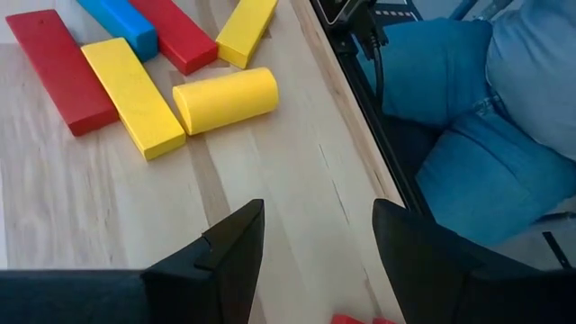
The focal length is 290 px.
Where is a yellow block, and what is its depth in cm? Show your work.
Pixel: (147, 116)
Edges: (102, 41), (167, 151)
Size in the image = √((167 - 102)² + (151 - 41)²) = 128 px
Real size ≈ 7.8 cm
Depth = focal length · real size / size in the image = 290 · 7.8 / 128 = 17.7 cm
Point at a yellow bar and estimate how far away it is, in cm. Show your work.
Pixel: (247, 23)
Edges: (228, 18), (261, 35)
Size in the image = √((261 - 228)² + (35 - 18)²) = 37 px
Real size ≈ 2.7 cm
Depth = focal length · real size / size in the image = 290 · 2.7 / 37 = 21.2 cm
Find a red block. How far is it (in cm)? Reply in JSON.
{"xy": [68, 77], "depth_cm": 15.8}
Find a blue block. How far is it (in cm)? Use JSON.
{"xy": [119, 17], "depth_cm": 17.4}
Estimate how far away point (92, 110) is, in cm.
15.6
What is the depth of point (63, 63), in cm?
16.0
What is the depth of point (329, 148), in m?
0.22
